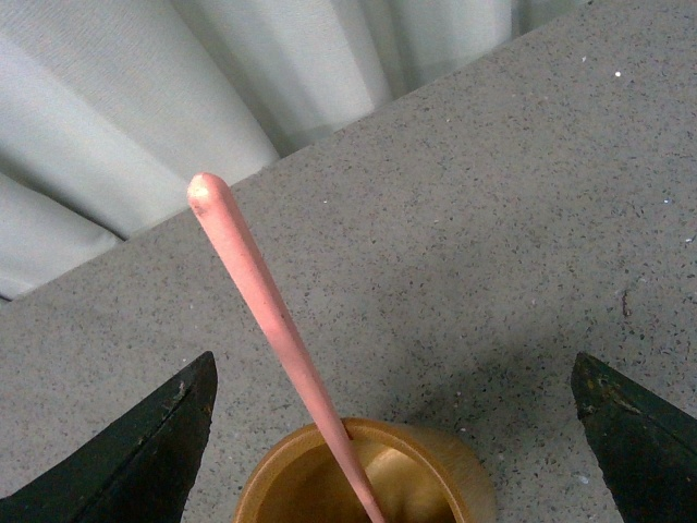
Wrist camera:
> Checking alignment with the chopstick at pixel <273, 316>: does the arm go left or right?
Pretty sure it's left.
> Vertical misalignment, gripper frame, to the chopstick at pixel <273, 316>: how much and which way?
Approximately 0.009 m up.
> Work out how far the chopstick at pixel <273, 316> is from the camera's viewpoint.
Approximately 0.102 m.
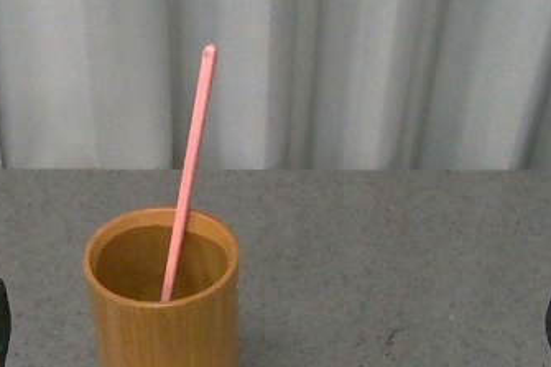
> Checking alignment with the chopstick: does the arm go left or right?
Pretty sure it's left.
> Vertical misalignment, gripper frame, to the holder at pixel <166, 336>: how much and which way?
Approximately 0.172 m down.
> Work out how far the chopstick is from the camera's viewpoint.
Approximately 0.369 m.
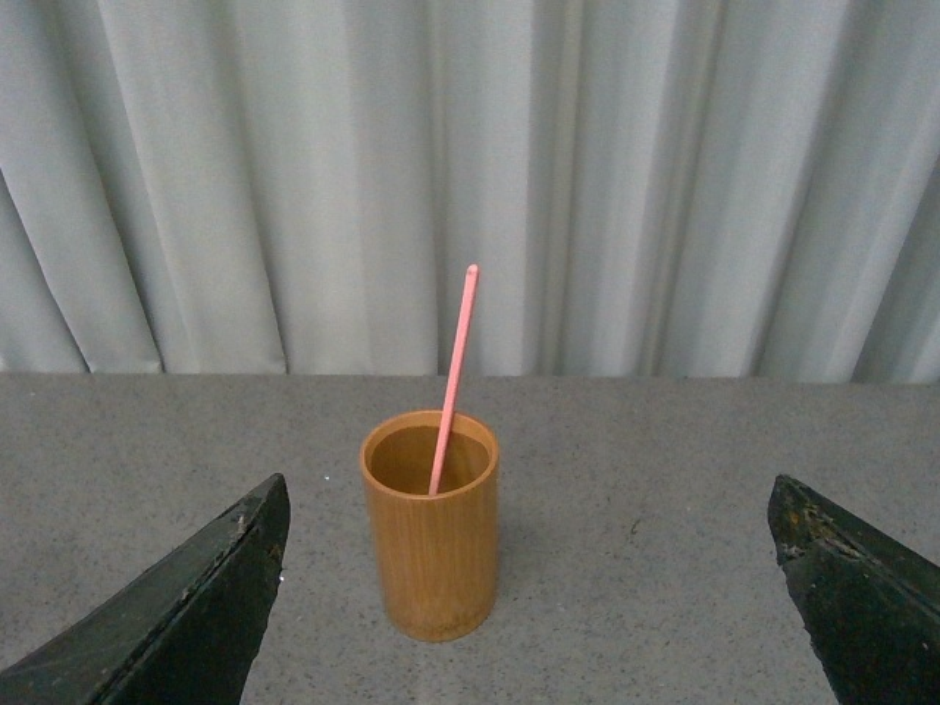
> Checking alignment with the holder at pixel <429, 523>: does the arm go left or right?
Pretty sure it's left.
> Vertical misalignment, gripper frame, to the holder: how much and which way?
Approximately 0.170 m down.
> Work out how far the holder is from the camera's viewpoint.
Approximately 0.322 m.
